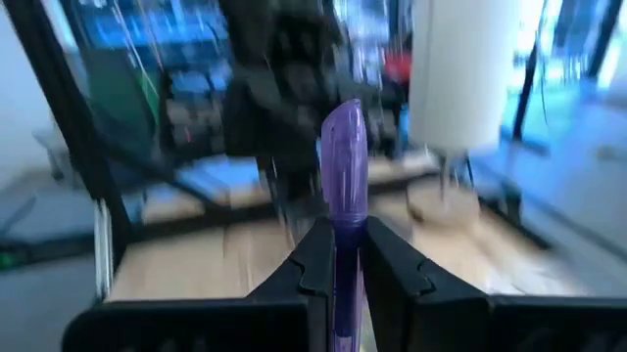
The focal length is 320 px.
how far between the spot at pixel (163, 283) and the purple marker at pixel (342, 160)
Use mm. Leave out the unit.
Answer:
555
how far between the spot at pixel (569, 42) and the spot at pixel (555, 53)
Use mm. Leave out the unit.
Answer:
175
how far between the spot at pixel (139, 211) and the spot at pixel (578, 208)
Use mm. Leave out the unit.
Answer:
2453
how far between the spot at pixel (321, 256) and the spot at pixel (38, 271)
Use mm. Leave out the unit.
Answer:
769
